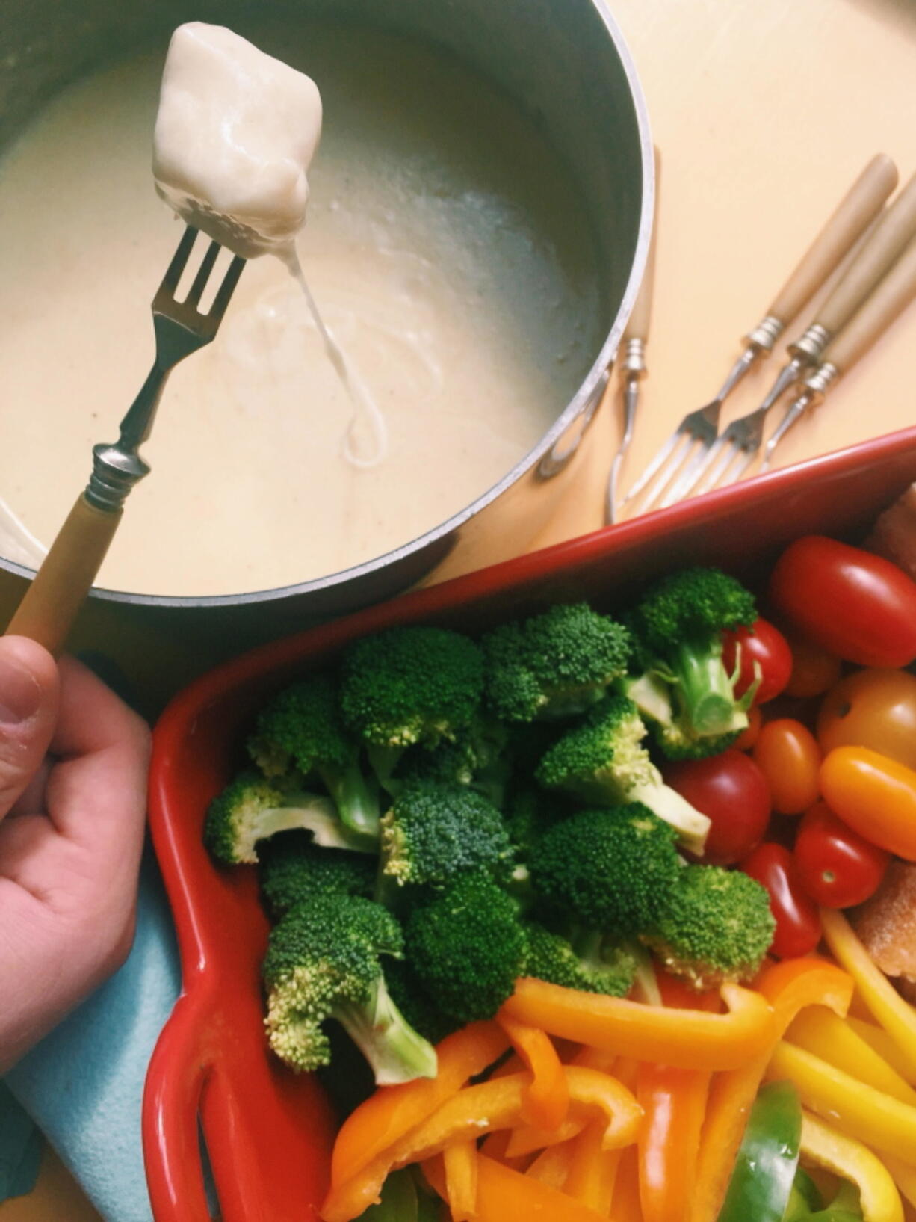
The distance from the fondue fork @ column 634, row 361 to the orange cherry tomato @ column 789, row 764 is 130 mm.
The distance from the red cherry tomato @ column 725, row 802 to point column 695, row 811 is 10 mm.
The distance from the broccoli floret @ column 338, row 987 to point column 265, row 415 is 171 mm.
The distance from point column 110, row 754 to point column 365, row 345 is 150 mm.
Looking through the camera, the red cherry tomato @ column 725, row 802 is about 404 mm away.
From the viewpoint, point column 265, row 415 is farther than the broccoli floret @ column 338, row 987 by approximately 59 mm.
